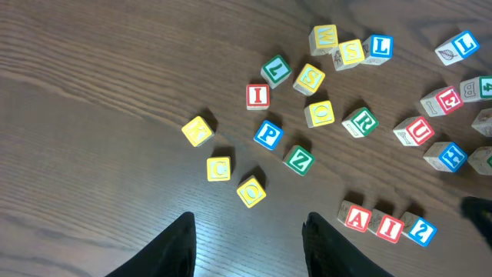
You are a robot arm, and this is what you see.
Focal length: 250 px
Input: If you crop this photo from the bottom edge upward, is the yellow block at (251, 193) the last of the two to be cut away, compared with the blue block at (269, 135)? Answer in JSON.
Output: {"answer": "no"}
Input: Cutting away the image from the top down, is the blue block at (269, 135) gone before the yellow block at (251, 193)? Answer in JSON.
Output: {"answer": "yes"}
